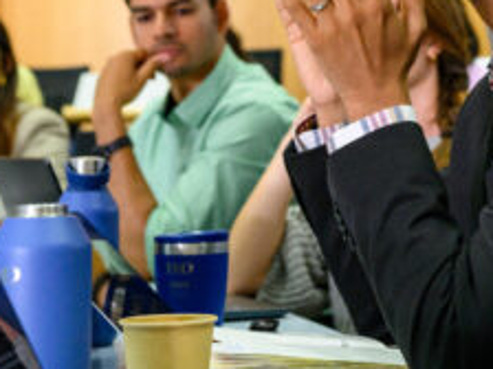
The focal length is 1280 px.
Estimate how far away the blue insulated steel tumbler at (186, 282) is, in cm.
166.3
